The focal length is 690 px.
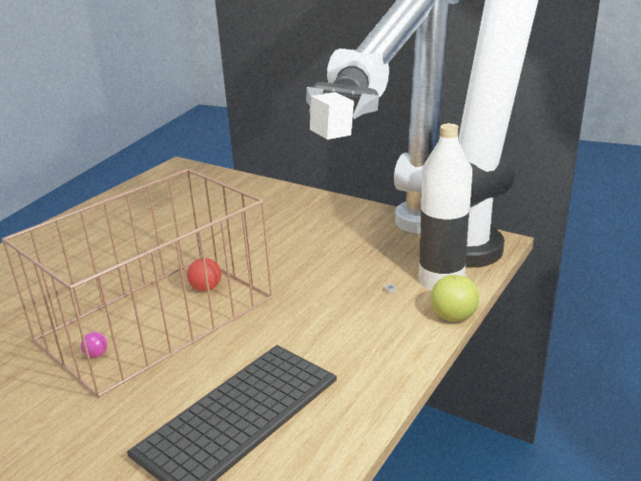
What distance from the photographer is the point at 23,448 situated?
989mm

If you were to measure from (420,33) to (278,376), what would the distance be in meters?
0.72

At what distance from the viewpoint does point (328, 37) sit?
1.81 meters

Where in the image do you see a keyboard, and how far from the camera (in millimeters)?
(232, 418), 998 millimeters

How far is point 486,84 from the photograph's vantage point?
1.19m

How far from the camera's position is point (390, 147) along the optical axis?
185.4 cm

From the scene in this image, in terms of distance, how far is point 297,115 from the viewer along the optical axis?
197.7 cm

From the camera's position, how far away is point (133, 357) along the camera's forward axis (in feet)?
3.81

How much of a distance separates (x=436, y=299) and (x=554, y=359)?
1.38 metres

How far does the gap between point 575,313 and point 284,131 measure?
1.36m

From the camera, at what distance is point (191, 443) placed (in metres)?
0.96

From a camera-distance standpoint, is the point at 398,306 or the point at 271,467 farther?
the point at 398,306

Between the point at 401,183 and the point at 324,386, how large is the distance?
561 millimetres

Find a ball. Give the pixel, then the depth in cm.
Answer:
[94,345], 114.0 cm

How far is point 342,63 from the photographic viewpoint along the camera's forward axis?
129.3cm

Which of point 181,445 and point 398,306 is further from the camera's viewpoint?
point 398,306

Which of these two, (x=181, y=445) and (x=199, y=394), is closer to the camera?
(x=181, y=445)

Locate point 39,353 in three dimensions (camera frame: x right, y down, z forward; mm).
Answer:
(-479, 193, 1181)

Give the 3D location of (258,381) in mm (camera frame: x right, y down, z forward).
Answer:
(-96, 219, 1071)

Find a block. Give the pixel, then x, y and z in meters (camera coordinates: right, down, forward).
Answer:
[331, 115], at (0.017, -0.192, 1.060)
